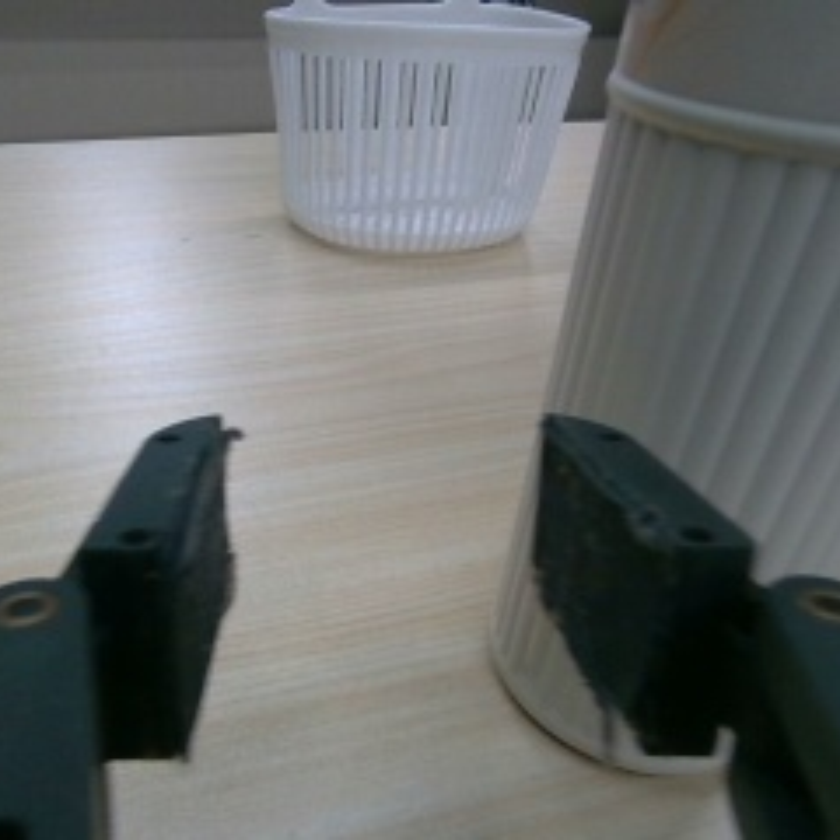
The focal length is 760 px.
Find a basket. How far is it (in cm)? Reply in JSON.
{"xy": [421, 85], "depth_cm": 30.3}
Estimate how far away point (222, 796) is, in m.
0.138
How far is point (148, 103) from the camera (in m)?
1.546
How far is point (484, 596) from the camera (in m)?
0.183
